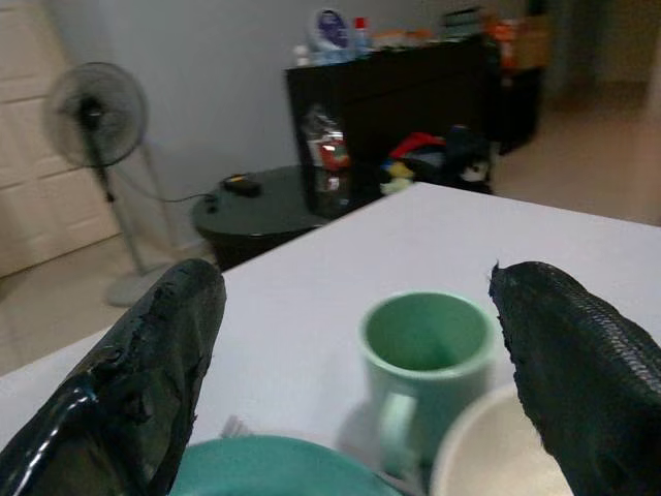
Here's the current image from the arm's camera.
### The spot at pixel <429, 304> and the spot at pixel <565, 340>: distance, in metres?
0.20 metres

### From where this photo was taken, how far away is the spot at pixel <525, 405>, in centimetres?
9 centimetres

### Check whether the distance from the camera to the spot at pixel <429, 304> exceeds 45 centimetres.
No

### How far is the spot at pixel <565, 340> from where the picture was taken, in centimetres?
7 centimetres

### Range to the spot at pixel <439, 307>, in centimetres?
27 centimetres

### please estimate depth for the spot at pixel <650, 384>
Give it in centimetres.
6 centimetres

